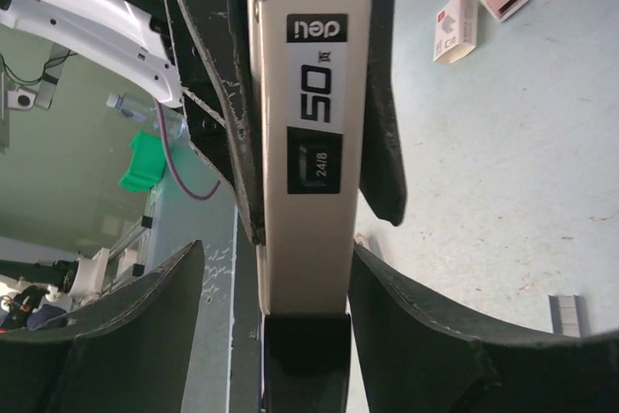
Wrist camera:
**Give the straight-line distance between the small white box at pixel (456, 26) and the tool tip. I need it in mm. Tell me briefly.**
It's 285 millimetres.

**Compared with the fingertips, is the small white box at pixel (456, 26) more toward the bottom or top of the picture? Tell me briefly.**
The small white box at pixel (456, 26) is closer to the top edge than the fingertips.

